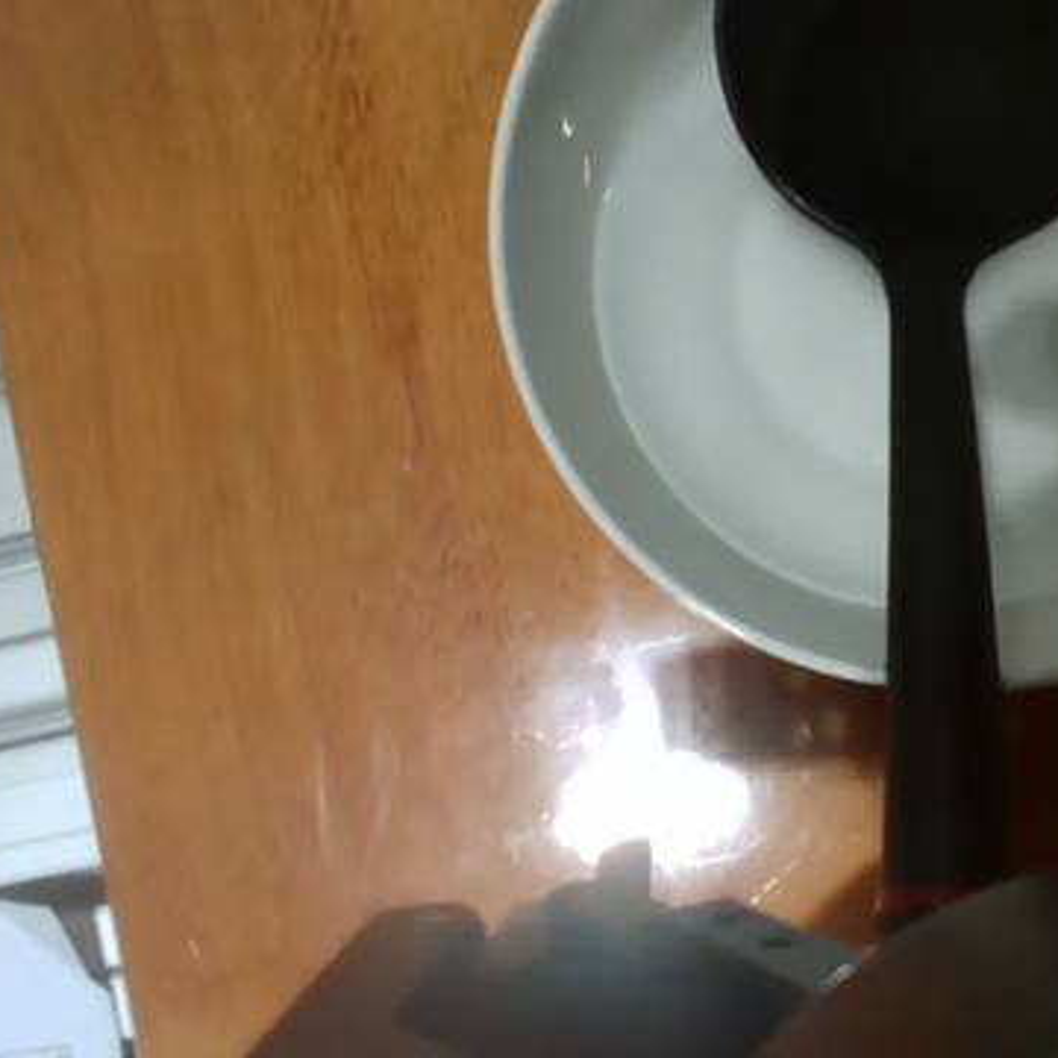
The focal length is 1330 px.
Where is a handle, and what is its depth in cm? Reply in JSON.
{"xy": [941, 850], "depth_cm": 21.1}
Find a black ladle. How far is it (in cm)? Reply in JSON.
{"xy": [941, 116], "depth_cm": 29.5}
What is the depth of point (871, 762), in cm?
32.4
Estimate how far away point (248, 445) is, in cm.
34.6
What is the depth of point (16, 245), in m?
0.357
